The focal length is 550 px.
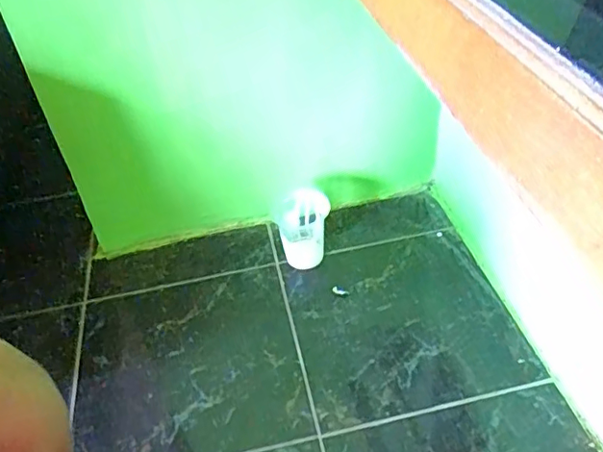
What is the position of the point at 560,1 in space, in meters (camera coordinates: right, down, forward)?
(0.358, -0.311, 0.761)

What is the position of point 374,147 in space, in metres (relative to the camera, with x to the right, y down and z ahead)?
(0.123, -0.132, 0.926)

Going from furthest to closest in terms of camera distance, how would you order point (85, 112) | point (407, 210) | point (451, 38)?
point (407, 210) > point (85, 112) > point (451, 38)

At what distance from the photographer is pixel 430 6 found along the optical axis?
0.372 m

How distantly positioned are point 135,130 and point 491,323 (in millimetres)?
607

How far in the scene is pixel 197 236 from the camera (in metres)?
0.977

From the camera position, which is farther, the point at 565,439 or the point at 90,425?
the point at 90,425

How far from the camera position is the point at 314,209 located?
82.6cm

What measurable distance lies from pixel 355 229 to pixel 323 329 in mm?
215

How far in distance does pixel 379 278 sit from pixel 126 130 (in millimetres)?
460

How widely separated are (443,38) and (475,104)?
0.199 feet

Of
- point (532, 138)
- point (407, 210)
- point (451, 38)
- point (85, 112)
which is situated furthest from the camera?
point (407, 210)

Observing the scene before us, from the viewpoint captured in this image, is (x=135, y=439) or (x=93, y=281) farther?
(x=93, y=281)

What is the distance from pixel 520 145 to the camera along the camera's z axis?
0.285 meters

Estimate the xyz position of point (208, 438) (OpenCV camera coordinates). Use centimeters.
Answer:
(-11.4, 26.0, 67.7)

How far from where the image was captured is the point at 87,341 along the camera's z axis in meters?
0.813

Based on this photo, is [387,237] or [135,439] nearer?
[135,439]

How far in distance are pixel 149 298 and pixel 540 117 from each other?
2.369ft

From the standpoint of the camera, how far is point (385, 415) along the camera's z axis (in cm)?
67.6

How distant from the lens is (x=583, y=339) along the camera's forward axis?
2.301ft

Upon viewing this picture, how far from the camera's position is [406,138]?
3.050 ft

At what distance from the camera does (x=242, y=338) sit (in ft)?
2.602

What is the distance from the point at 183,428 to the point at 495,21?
59.2cm
